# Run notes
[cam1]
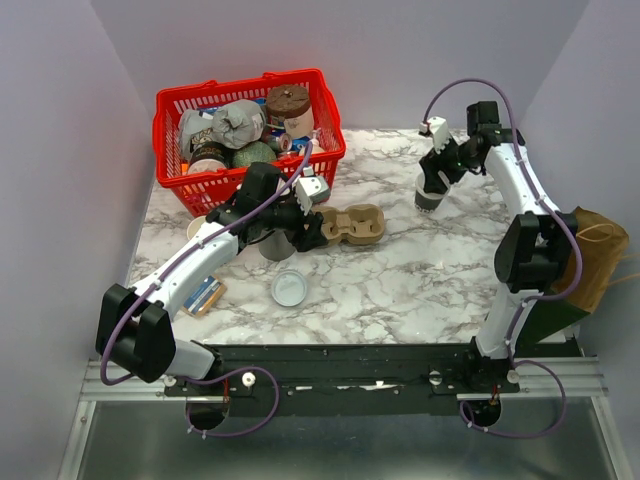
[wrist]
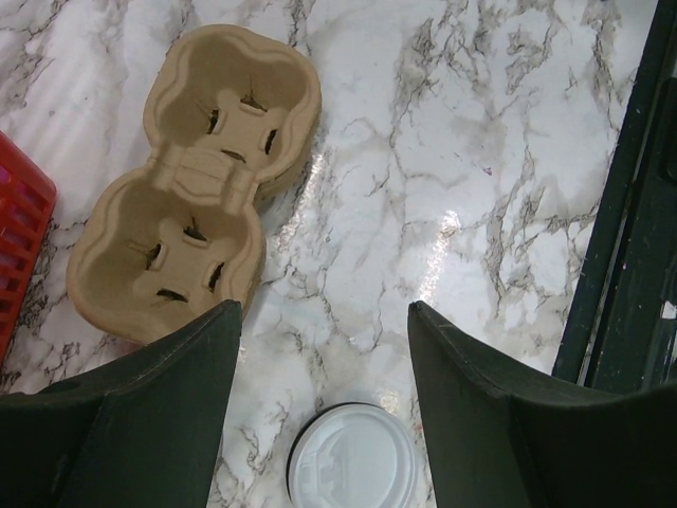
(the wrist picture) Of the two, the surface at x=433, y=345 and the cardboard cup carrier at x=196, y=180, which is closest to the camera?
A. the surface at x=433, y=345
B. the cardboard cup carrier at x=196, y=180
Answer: A
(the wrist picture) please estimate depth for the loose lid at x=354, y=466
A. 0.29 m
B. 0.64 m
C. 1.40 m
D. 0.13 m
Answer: A
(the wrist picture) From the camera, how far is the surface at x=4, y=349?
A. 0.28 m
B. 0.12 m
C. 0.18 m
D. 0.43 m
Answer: A
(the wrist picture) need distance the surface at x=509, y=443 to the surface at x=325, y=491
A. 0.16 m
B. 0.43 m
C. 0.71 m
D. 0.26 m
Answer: D
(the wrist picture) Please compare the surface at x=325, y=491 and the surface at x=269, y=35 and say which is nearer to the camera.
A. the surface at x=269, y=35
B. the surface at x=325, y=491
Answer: B
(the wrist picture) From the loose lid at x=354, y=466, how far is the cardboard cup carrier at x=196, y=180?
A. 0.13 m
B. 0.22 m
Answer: B
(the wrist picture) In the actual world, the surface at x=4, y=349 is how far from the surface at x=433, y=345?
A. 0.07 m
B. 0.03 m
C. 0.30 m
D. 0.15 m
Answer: C
